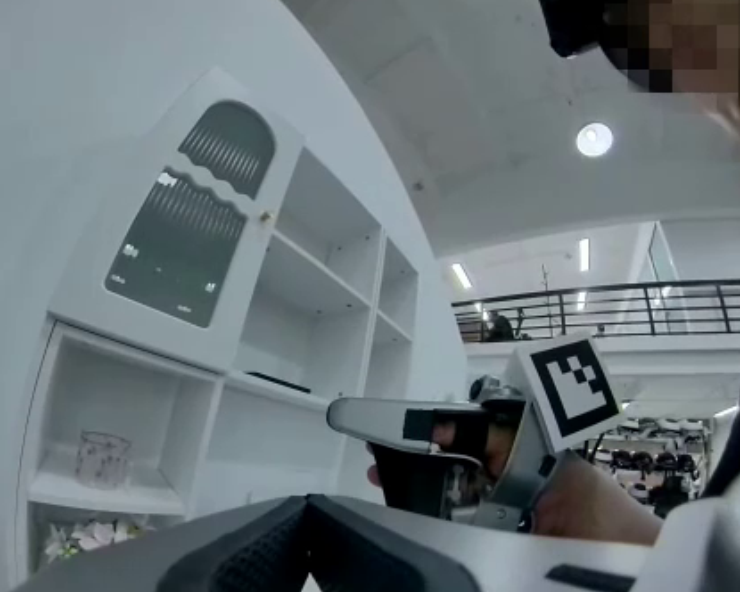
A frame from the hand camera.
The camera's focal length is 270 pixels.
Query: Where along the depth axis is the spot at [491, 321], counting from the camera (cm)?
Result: About 460.2 cm.
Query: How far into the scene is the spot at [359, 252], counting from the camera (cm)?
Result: About 97.4 cm.
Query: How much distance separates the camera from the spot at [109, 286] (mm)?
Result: About 272 mm.
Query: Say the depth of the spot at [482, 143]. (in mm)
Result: About 4558 mm.
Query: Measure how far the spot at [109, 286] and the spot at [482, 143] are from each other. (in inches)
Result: About 217.7 in.
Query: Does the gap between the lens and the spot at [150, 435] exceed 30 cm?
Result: Yes.
